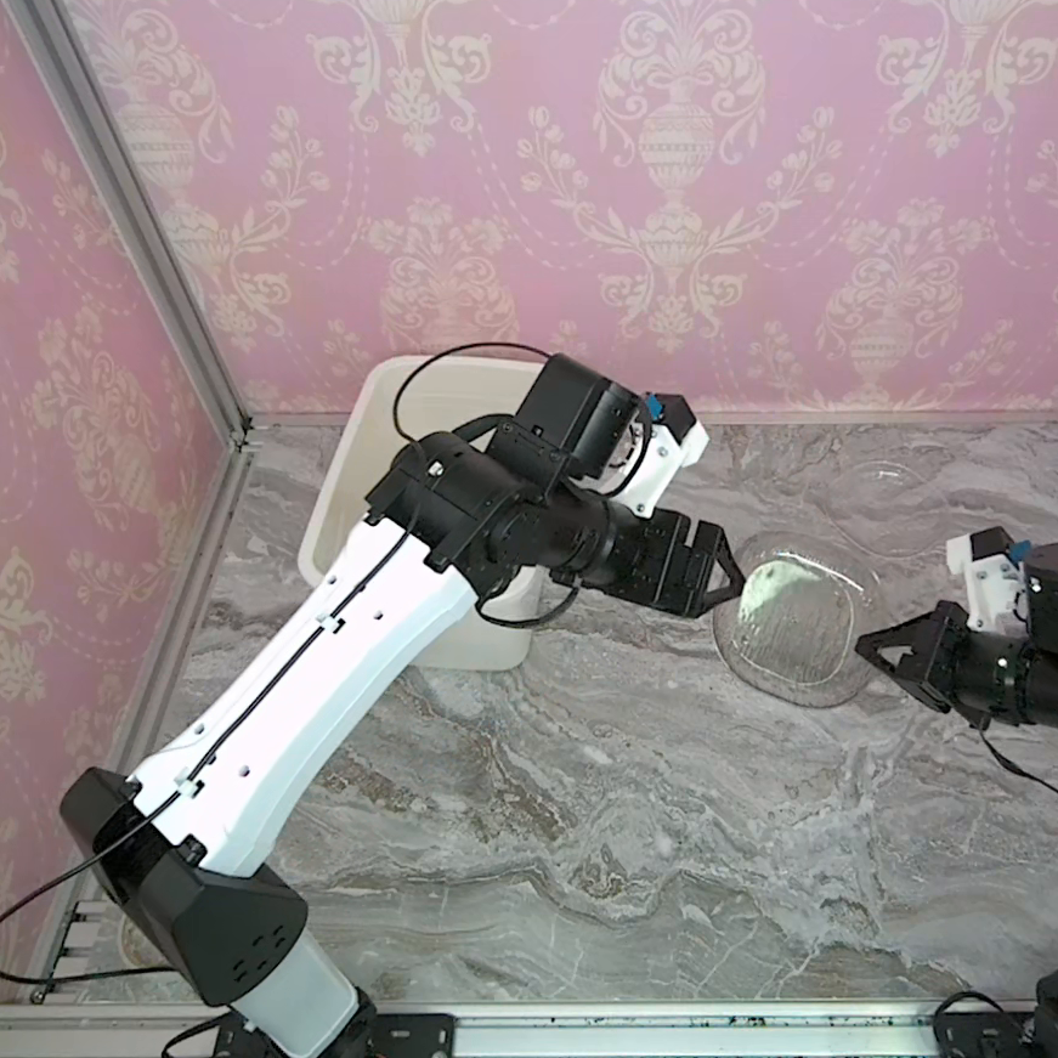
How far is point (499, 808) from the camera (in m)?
0.898
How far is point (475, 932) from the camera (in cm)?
82.7
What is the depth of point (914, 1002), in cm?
78.8
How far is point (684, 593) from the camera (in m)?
0.600
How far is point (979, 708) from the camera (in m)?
0.658
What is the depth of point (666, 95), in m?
0.926
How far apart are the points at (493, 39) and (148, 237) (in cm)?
45.8
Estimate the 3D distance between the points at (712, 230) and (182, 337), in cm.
66.4
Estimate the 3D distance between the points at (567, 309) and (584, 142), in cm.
21.8
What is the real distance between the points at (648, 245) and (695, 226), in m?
0.060
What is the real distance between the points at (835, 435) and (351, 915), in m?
0.819
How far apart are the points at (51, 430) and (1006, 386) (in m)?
1.156
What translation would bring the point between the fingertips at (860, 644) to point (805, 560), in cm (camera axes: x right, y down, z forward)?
-4.1, -6.9, 2.3
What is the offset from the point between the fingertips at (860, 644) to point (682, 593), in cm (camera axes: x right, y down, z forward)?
-16.0, -5.8, -15.3
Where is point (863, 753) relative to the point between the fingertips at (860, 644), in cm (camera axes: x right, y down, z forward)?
5.0, 14.1, 17.8
